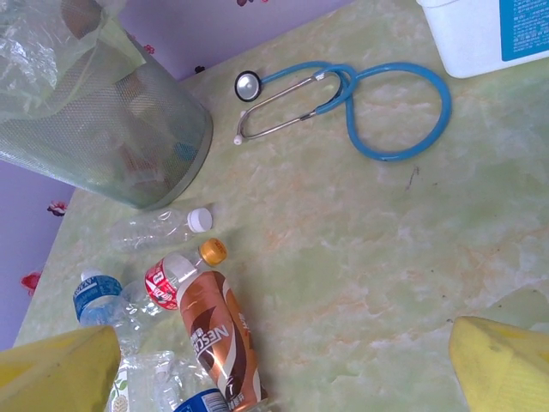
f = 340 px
Given the surface at (x=441, y=378) and the surface at (x=233, y=85), the farther one from the lens is the surface at (x=233, y=85).
Given the surface at (x=120, y=315) and the surface at (x=382, y=268), the farther one from the lens is the surface at (x=120, y=315).
Given the surface at (x=314, y=207) and the surface at (x=207, y=72), the farther one from the lens is the surface at (x=207, y=72).
